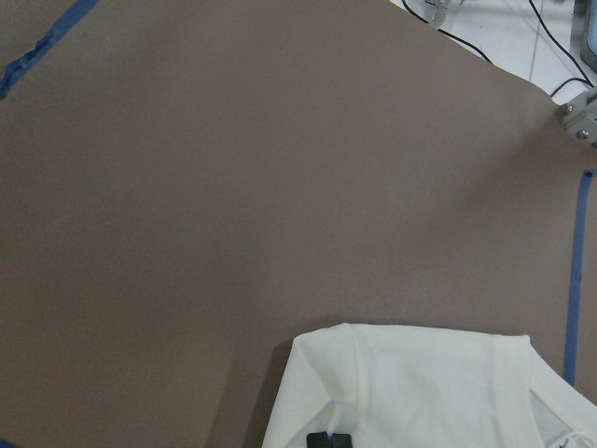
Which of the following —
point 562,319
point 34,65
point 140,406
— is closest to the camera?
point 140,406

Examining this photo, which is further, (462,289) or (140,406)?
(462,289)

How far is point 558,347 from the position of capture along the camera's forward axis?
0.302 metres

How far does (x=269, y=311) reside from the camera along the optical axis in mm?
245

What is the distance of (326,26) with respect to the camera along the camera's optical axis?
0.344 meters

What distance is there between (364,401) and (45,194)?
204mm

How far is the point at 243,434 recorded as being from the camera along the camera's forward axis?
8.52 inches

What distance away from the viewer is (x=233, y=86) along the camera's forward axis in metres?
0.295

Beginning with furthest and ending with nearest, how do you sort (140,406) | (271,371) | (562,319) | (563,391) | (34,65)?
(562,319)
(563,391)
(34,65)
(271,371)
(140,406)

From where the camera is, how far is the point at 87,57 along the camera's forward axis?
0.267 m

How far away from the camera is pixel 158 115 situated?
0.879 feet

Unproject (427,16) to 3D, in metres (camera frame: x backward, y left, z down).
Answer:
(-0.556, -0.165, -0.270)

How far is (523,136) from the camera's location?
37.3 centimetres

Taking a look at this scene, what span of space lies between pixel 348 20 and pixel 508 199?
0.194m

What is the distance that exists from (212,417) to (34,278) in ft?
0.365

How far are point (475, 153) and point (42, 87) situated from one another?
1.002 feet

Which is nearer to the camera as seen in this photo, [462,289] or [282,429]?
[282,429]

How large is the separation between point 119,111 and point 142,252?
3.54 inches

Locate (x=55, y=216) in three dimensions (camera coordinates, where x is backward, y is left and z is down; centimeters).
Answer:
(-22.7, 12.7, -0.6)

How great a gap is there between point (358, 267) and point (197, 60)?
17.5cm

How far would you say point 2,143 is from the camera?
0.231 meters

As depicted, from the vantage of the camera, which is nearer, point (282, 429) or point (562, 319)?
point (282, 429)

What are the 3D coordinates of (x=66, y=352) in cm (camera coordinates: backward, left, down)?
(-20.5, 11.0, 6.0)
